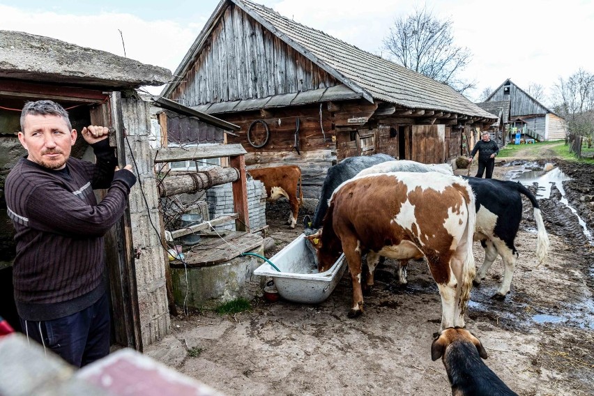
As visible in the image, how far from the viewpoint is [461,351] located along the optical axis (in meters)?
2.42

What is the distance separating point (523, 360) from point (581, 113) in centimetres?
4132

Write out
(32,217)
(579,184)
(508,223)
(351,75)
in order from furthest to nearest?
(579,184) > (351,75) > (508,223) > (32,217)

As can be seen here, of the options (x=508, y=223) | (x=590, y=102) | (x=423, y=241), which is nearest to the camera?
(x=423, y=241)

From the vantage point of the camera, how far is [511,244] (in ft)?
16.1

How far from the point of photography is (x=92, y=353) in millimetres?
2207

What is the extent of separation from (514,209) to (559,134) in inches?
2108

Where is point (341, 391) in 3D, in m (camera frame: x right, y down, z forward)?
(0.36, 1.57, 3.05)

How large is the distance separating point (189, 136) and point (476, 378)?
7.01 meters

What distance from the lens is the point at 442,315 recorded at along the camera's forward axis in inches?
159

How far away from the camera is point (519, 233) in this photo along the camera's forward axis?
25.4 feet

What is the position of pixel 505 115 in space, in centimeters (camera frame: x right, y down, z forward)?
(1974, -781, 3553)

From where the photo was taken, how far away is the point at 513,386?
310 cm

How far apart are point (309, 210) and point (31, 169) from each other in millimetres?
8187

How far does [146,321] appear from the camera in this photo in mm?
3340

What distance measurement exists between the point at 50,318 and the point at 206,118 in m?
3.17

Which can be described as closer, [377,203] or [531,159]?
[377,203]

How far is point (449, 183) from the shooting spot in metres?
3.90

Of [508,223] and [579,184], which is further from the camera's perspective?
[579,184]

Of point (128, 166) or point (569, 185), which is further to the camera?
point (569, 185)

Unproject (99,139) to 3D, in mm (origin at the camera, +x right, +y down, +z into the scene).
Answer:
(-1363, -401, 2592)

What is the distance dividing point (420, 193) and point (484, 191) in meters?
1.60

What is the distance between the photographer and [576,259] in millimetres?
6152
